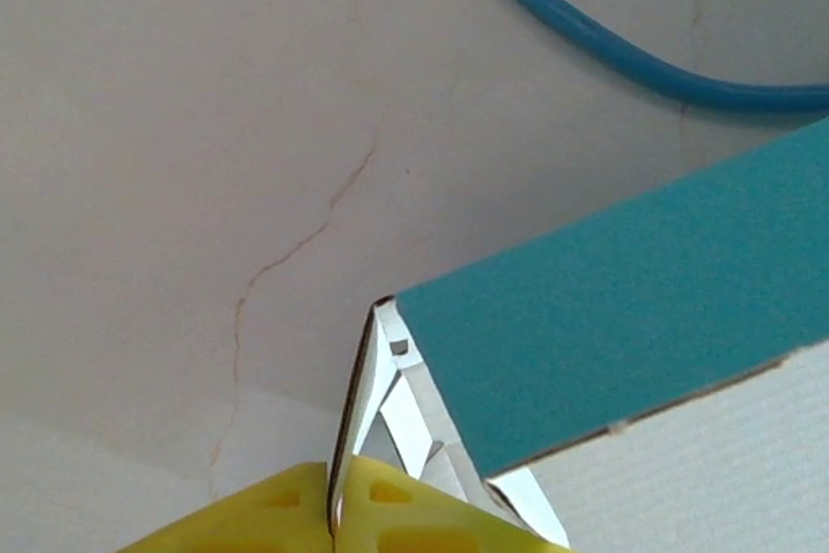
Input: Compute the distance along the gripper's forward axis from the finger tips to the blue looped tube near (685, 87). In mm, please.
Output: 143 mm or so.
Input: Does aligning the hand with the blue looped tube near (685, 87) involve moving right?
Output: Yes.
